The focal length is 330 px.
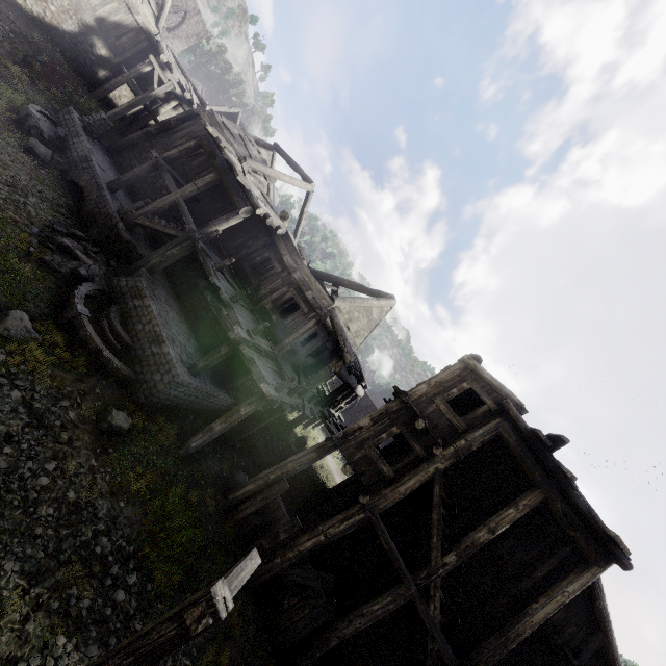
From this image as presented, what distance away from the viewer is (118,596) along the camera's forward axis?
6801 mm

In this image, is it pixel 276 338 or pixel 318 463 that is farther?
pixel 318 463

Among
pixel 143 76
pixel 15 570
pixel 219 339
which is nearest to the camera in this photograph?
pixel 15 570

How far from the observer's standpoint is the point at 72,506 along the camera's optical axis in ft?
23.2

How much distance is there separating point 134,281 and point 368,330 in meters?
12.1

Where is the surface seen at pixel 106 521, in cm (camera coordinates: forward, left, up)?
(747, 508, -424)

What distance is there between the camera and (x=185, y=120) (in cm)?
1827

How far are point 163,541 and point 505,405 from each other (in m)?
10.3

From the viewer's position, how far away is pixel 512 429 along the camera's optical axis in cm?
1059

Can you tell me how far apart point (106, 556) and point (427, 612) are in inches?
330

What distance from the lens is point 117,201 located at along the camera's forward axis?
48.2ft

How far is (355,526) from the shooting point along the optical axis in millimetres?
10156

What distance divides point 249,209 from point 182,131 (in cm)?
906

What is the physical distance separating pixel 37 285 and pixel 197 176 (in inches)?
392

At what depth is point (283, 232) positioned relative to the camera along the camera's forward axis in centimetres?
1522

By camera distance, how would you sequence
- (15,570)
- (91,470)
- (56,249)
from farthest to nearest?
1. (56,249)
2. (91,470)
3. (15,570)

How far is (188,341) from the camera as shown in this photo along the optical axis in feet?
42.4

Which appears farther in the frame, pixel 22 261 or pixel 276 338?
pixel 276 338

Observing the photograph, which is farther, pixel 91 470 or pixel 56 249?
pixel 56 249

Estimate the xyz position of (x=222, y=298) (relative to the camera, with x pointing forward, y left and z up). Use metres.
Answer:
(11.44, 3.81, 1.20)

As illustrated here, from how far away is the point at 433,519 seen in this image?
10.1 meters

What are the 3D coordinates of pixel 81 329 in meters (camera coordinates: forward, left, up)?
(9.46, 7.14, 0.10)

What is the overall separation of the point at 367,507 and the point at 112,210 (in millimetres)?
14407
